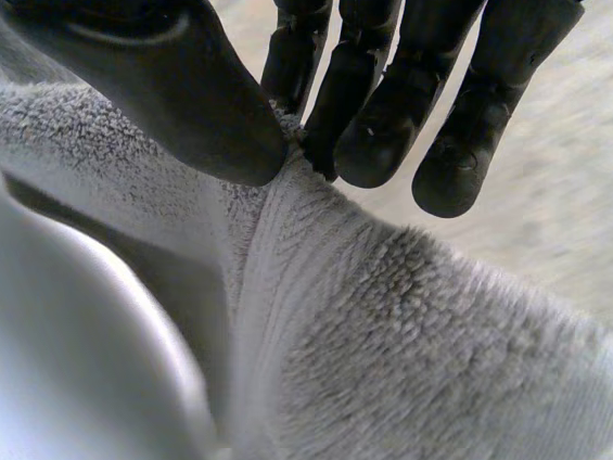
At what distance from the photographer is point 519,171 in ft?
1.806

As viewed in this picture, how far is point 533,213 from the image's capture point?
21.05 inches

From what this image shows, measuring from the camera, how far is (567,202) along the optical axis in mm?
524

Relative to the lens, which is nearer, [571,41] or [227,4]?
[571,41]

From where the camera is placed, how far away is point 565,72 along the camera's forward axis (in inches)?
21.69

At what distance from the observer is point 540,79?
0.559 metres

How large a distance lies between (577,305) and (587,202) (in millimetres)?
127

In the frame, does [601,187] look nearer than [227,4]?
Yes

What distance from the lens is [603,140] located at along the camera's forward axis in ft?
1.711

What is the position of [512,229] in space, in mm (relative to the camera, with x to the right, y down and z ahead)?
(262, -1, 539)

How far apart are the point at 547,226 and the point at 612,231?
0.227ft

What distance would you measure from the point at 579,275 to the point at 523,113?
0.220 m

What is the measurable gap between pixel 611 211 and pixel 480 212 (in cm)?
14.8

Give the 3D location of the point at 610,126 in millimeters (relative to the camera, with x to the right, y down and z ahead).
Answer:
(379, -129, 521)

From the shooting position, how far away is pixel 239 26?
0.770 meters

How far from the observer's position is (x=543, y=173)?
1.772 feet

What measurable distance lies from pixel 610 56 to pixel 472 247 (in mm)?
302

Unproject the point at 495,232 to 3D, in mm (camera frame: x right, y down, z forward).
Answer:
(242, 3, 546)

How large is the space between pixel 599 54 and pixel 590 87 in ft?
0.151

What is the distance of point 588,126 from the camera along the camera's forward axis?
53.0 cm
